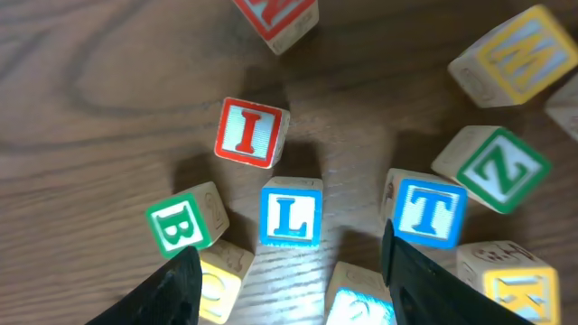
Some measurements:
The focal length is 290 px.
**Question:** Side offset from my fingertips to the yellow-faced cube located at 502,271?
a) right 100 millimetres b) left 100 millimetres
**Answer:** a)

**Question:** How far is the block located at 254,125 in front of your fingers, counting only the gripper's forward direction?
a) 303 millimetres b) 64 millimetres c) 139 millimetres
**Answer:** b)

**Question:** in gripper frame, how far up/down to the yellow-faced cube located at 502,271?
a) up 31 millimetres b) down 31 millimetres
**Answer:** b)

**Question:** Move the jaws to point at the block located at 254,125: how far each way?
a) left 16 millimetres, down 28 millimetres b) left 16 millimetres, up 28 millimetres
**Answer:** b)

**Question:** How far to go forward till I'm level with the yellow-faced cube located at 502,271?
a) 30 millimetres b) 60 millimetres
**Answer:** a)

